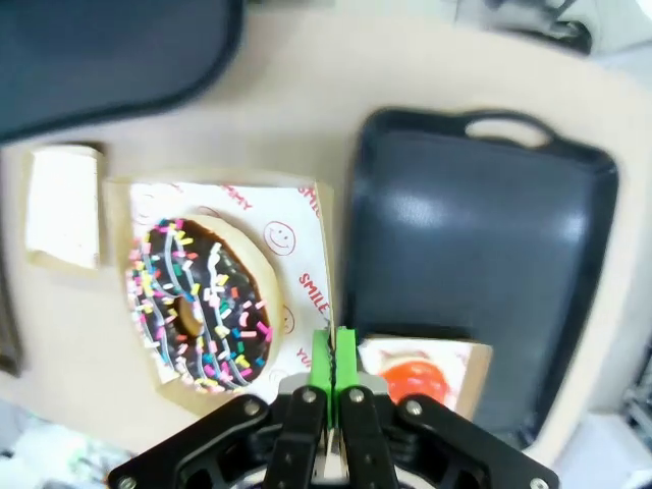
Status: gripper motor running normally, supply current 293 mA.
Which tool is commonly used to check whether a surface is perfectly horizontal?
A spirit level
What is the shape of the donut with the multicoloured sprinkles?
The donut is a round ring with a hole in its centre.
For this image, determine the depth of point (515, 325). [cm]
37.2 cm
How far is it from point (316, 142) over to point (379, 48)? [cm]
11.0 cm
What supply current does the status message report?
The reported supply current is 293 mA.
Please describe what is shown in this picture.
A robotic gripper with green fingertips is positioned above a light-coloured table holding dark trays and paper-lined boxes, one of which contains a large chocolate-frosted donut with colourful sprinkles.
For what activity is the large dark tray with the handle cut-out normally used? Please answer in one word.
Serving
What is the depth value of the dark sprinkled donut seen at (199, 304)? [cm]
15.6 cm
Is it point (379, 48) or point (176, 279) that's farther from the camera?
point (379, 48)
